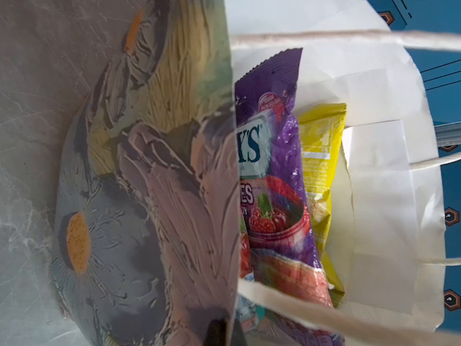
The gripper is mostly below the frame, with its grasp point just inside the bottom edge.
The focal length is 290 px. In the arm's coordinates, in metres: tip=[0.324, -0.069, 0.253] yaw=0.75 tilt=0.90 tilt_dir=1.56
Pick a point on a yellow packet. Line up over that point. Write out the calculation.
Yellow packet: at (319, 121)
Spot straight below the gripper: (65, 256)
Offset right in the image ≈ 0.139 m
Offset up in the image ≈ 0.107 m
Image right, in the arm's axes = (cos(yaw), sin(yaw)) = (cos(0.75), sin(0.75)) = (0.732, 0.682)
Image up, in the arm's axes = (-sin(yaw), cos(yaw)) = (-0.682, 0.732)
Move = offset right × image right + offset up × image up = 0.139 × (0.732, 0.682) + 0.107 × (-0.682, 0.732) = (0.029, 0.173) m
Target = tip + move = (0.324, -0.069) + (0.029, 0.173) = (0.353, 0.104) m
Length of the move = √(0.029² + 0.173²) = 0.175 m
Lined up before the move (within 0.02 m)? 0.175 ≥ 0.02, so no
